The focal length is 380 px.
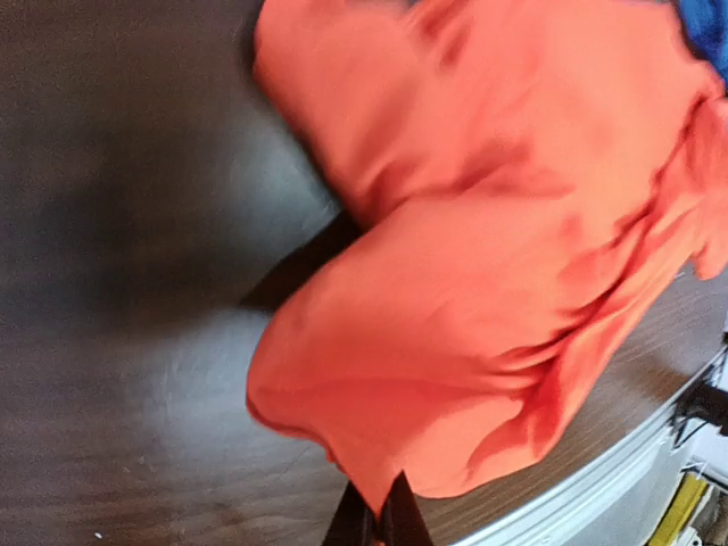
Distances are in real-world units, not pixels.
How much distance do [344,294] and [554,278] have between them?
0.410 ft

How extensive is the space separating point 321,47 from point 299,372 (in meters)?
0.12

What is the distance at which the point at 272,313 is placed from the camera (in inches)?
5.79

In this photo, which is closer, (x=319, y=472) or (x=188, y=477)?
(x=188, y=477)

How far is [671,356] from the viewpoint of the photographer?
35.6cm

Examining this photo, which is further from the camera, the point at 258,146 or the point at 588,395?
the point at 588,395

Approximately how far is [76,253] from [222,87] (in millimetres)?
80

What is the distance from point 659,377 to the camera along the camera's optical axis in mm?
349

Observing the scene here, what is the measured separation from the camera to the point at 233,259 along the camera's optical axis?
0.446 feet

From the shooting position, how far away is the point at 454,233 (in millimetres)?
153

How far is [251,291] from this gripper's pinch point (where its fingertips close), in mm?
84

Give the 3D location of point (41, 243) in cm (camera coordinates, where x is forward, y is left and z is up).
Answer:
(10.3, 12.1, 1.5)

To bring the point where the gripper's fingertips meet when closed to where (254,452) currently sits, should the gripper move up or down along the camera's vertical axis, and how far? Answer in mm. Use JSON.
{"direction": "down", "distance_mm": 23}

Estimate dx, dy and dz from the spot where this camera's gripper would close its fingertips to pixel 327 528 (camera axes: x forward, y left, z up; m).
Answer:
(0.093, 0.027, -0.085)

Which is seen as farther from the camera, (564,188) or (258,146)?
(564,188)

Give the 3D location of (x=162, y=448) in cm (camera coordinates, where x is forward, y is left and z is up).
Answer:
(13.7, 9.1, -7.1)

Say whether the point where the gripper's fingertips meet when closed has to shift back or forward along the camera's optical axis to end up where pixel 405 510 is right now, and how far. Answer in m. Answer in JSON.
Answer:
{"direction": "back", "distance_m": 0.024}

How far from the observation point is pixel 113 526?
13.2cm

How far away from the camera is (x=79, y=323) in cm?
11.4

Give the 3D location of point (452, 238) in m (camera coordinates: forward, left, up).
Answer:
(0.153, -0.032, 0.019)

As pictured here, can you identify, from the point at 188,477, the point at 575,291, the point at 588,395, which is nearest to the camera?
the point at 188,477

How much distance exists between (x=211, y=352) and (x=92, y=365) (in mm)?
50

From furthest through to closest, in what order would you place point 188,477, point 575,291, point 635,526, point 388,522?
1. point 635,526
2. point 575,291
3. point 188,477
4. point 388,522

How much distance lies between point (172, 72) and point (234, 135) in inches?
1.37

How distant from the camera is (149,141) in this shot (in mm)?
113

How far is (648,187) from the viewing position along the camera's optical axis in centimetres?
23.6

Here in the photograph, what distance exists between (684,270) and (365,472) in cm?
41.9
